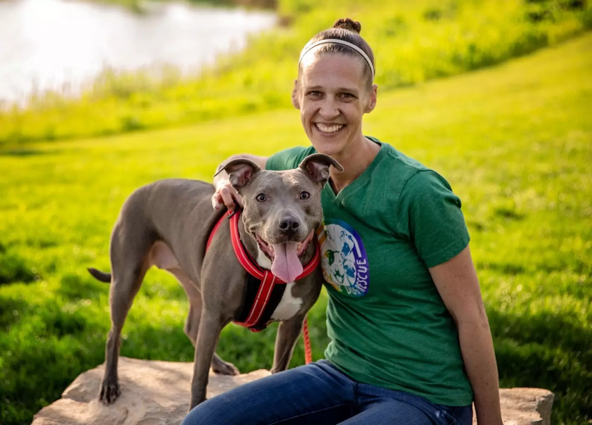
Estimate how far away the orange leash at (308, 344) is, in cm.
366.4
